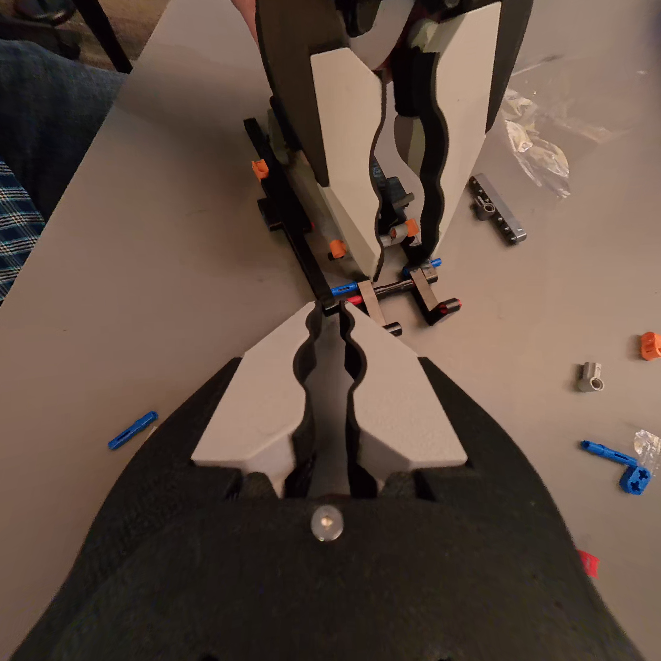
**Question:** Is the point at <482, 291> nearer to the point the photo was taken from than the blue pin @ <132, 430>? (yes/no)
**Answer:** no

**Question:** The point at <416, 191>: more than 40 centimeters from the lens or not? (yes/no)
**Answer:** no

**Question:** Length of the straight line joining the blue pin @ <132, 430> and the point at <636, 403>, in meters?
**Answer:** 0.268

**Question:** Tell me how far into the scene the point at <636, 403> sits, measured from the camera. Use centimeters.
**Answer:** 15.3

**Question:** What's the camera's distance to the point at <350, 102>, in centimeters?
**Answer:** 10.1

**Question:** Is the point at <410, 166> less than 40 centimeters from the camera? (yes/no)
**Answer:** yes

